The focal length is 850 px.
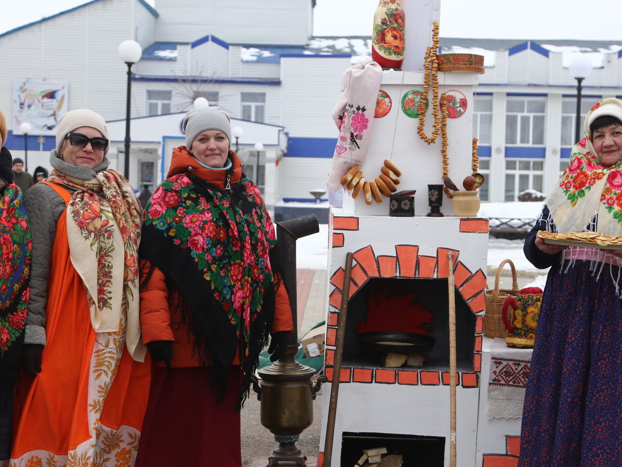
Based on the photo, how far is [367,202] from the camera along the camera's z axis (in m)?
4.48

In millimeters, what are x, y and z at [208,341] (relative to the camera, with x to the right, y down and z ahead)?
(-426, 448, 3516)

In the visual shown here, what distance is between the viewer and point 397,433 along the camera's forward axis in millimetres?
4225

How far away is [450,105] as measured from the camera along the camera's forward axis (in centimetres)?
449

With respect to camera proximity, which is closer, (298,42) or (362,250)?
(362,250)

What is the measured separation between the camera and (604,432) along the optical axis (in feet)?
11.2

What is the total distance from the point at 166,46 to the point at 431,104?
3269cm

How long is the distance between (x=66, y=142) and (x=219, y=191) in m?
0.66

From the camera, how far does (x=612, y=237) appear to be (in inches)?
132

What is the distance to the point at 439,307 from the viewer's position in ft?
16.4

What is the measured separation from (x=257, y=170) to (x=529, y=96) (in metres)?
11.4

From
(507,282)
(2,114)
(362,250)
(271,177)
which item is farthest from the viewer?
(271,177)

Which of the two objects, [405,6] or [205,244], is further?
[405,6]

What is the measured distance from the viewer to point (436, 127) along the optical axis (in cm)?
449

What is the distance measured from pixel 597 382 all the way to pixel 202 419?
1.63 meters

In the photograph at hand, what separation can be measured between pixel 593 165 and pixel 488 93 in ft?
101

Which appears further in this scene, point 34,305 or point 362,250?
point 362,250

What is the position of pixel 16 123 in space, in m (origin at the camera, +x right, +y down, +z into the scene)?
(-11.50, -4.30, 33.15)

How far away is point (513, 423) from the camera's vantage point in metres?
4.14

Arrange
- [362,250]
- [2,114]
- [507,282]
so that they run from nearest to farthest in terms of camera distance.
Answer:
[2,114]
[362,250]
[507,282]

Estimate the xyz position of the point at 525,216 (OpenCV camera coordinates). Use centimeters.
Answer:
(582, -45, 2312)

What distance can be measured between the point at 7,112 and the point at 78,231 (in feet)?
107

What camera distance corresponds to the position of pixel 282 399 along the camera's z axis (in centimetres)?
398
